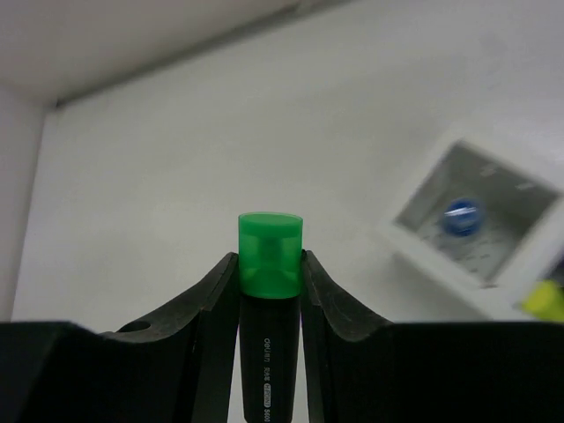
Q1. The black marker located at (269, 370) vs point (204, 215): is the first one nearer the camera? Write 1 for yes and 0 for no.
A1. 1

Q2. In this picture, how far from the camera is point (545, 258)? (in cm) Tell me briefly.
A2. Point (545, 258) is at a depth of 20.9 cm.

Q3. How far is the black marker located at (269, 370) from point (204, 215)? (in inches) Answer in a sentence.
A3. Point (204, 215) lies at a distance from the black marker located at (269, 370) of about 14.9 in.

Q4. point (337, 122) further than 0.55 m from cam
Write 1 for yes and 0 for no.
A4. 0

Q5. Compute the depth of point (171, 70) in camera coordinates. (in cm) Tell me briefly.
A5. Point (171, 70) appears at a camera distance of 60.9 cm.

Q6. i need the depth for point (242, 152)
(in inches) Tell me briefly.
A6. In camera coordinates, point (242, 152) has a depth of 19.5 in.

